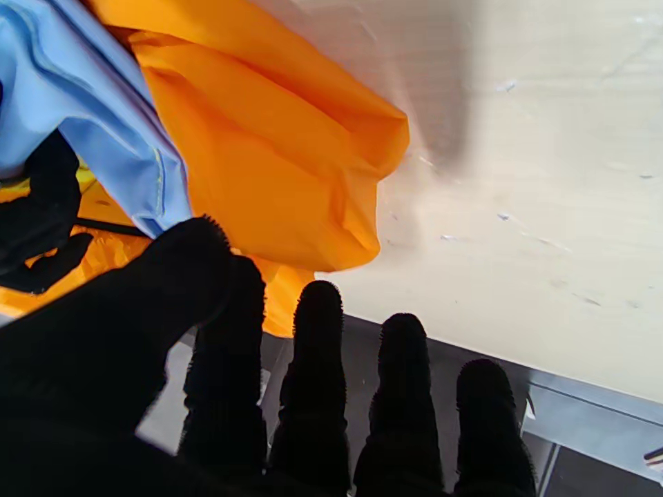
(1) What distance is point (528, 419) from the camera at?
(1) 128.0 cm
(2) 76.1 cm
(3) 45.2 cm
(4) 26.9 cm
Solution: 3
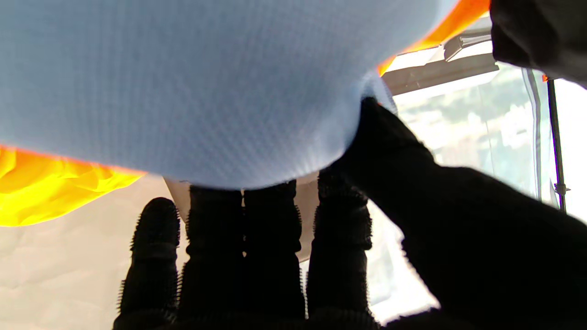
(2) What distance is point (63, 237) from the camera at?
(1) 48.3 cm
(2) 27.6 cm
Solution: 1
